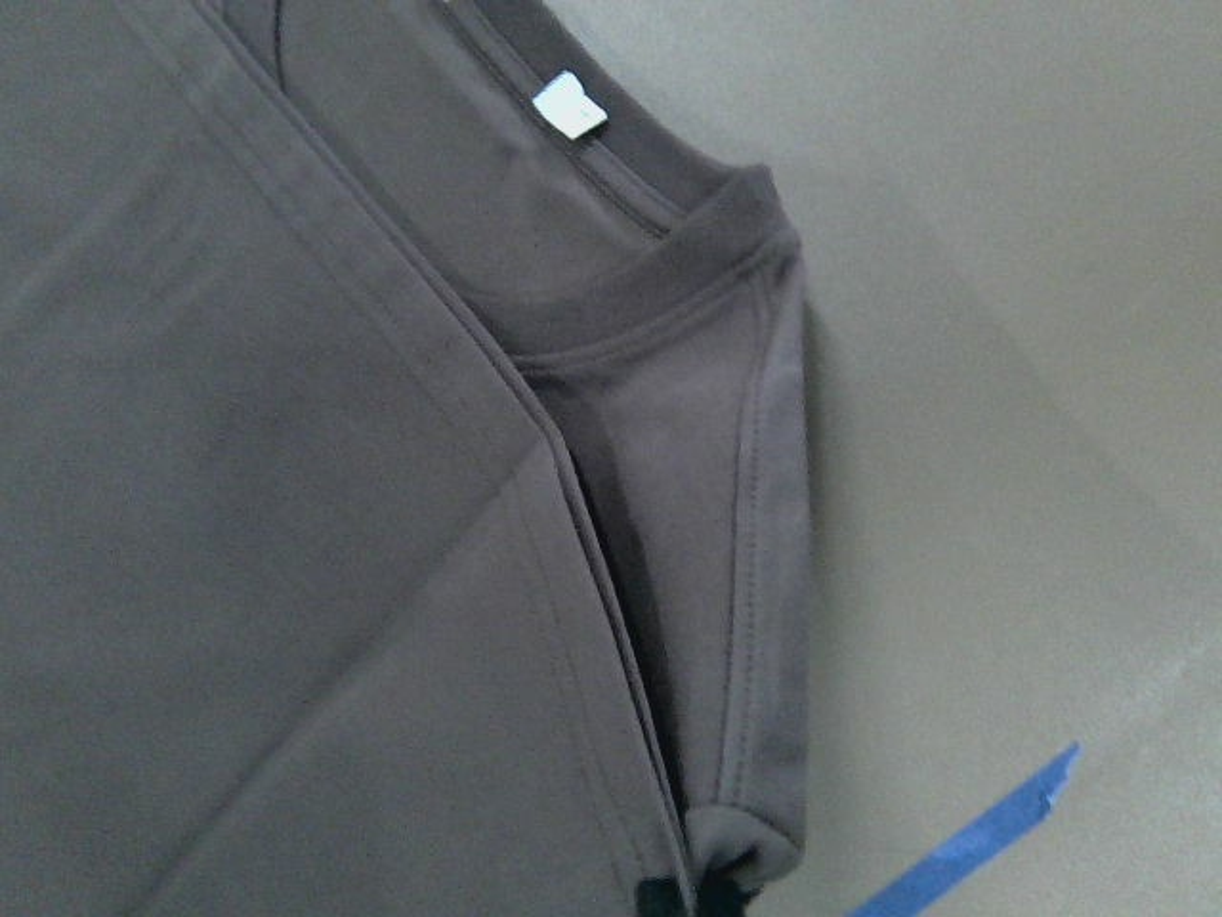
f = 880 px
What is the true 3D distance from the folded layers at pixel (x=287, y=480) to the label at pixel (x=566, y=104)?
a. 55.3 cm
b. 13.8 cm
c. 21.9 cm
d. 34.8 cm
b
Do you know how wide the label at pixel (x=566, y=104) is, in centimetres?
1.3 cm
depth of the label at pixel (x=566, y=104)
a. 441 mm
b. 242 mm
b
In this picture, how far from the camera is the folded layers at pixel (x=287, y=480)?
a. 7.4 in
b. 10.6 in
b
